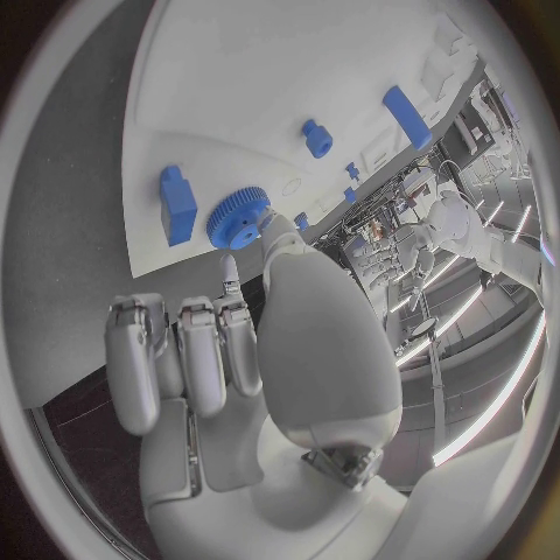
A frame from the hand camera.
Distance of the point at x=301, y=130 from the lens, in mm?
70 mm.

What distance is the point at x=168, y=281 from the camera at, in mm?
173 mm.

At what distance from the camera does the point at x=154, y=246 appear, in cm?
9.8 cm.

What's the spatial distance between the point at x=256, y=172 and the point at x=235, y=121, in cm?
5.5 cm.

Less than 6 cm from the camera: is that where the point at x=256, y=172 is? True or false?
False.

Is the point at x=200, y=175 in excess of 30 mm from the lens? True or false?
True.

